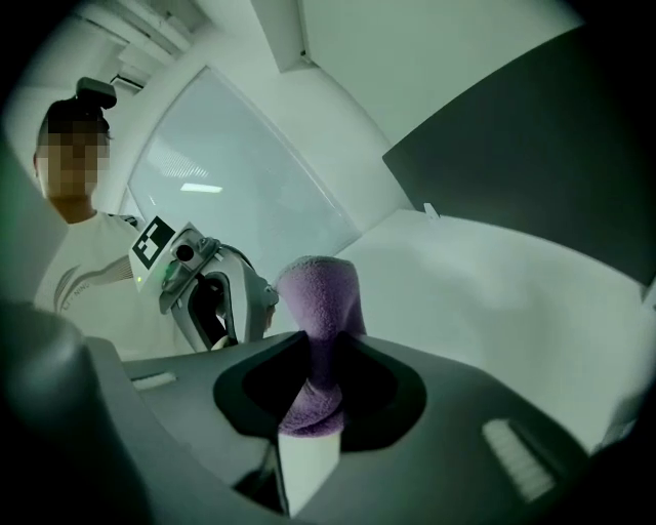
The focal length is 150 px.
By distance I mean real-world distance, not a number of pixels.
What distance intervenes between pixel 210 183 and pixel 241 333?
1.082m

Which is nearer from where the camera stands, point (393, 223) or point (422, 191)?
point (422, 191)

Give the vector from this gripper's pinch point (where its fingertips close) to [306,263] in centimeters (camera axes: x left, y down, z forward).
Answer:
(0.6, -4.9, 0.4)

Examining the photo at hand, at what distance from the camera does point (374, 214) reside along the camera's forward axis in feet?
2.644

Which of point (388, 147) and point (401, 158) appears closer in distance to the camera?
point (401, 158)

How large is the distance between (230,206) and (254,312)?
963 millimetres

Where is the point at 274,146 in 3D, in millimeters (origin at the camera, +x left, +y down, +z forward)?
(278, -613, 720)

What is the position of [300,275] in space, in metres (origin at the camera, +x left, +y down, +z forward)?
(0.017, 0.012, 0.107)

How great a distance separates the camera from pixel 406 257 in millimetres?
390

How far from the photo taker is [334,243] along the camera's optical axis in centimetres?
90.6

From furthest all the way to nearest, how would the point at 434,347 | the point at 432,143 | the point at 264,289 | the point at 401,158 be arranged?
the point at 401,158
the point at 432,143
the point at 434,347
the point at 264,289

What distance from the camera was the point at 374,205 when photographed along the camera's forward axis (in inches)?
31.06

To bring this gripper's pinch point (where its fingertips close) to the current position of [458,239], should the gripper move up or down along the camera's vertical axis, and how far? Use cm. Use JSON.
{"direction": "up", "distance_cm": 9.5}

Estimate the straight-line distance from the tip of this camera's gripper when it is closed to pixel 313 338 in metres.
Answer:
0.011

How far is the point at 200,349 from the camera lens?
0.098m

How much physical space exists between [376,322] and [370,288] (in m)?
0.119

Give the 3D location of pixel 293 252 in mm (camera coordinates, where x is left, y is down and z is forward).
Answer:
(191, -32, 931)

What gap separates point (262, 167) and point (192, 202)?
0.565 m

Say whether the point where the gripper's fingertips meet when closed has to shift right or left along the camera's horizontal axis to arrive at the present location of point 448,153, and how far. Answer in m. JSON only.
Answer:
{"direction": "right", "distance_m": 0.244}

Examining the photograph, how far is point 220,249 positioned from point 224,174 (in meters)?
0.935

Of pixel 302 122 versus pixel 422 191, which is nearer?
pixel 422 191

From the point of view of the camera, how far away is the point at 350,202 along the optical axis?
2.602 feet

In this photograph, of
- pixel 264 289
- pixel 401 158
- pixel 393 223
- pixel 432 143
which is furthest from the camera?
pixel 393 223

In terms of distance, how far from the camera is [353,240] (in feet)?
2.928

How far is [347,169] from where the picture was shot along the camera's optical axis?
0.730 meters

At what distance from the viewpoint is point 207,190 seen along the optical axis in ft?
2.626
